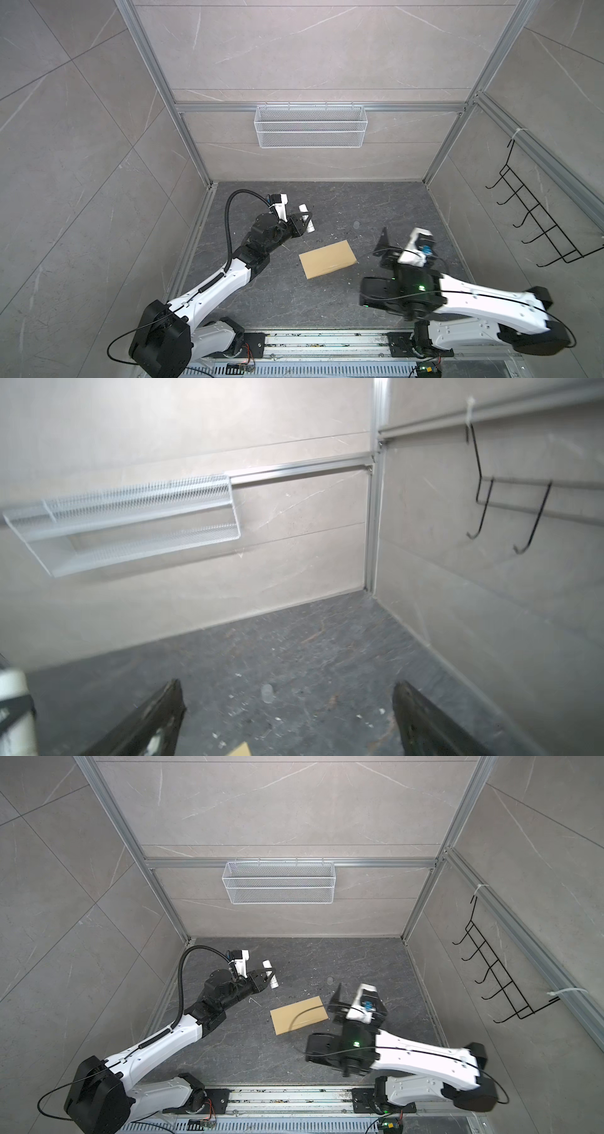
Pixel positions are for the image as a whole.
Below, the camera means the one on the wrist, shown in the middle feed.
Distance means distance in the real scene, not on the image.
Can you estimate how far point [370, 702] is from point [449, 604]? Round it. That's roughly 29 cm.
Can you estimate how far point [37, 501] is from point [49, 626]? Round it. That's roughly 35 cm.
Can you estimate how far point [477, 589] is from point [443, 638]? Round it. That's roughly 17 cm.
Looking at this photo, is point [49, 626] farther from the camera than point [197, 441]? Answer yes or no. Yes
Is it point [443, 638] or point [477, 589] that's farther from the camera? Point [443, 638] is the more distant one.
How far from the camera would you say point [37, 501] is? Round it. Roughly 51 cm from the viewpoint.
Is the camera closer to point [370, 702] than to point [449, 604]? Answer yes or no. Yes
